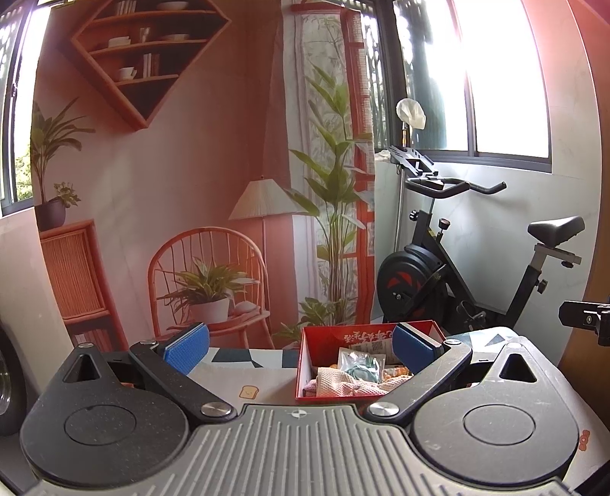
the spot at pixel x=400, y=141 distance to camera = 5.4 ft
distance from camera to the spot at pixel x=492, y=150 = 4.0 ft
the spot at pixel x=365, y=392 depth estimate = 1.4 ft
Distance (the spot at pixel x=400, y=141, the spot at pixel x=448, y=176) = 1.6 ft
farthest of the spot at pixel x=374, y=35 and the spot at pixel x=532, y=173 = The spot at pixel x=374, y=35
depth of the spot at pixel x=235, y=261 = 3.1 ft
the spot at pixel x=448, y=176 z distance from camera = 4.3 ft
